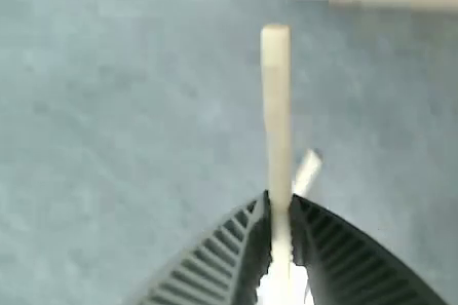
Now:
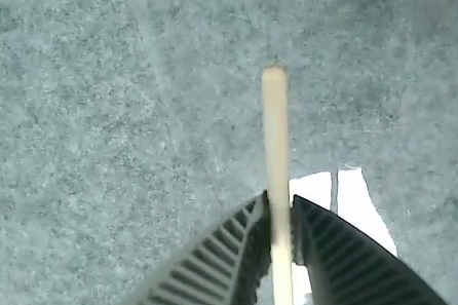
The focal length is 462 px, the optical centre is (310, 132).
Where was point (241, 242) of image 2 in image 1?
on the gripper
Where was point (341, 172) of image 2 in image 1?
hidden
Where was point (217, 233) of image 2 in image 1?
on the gripper
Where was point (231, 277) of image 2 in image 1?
on the gripper
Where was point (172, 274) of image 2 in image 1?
on the gripper
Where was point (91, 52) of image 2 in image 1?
out of view
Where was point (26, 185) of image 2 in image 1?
out of view
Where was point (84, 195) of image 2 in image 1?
out of view
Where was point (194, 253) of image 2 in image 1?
on the gripper
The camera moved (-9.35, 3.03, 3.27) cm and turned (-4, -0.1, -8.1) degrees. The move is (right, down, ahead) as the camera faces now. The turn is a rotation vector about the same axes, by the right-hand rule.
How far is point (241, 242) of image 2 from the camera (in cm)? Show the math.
In image 1: it moves with the camera, so can't triangulate
Estimated depth: about 10.7 cm
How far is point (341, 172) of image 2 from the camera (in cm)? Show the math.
In image 1: hidden, so can't triangulate
Estimated depth: about 22.0 cm
